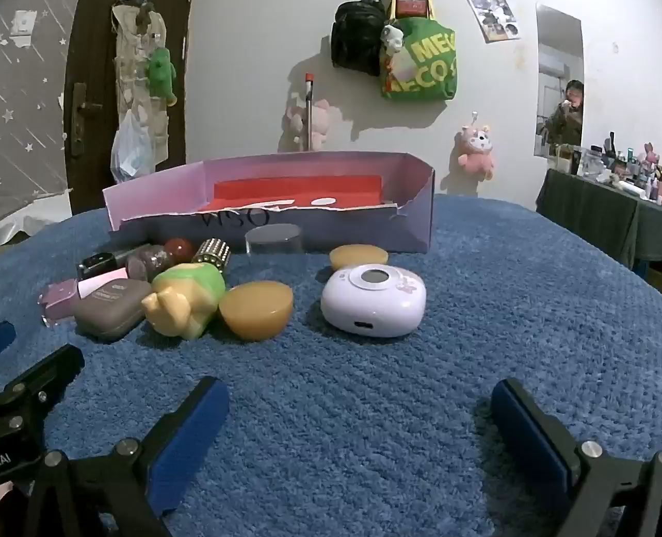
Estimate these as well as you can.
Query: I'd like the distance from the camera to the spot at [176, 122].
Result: 1.321 m
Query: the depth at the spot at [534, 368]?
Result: 0.114 m
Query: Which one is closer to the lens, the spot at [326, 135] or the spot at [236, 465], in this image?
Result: the spot at [236, 465]
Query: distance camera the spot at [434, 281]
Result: 0.199 m
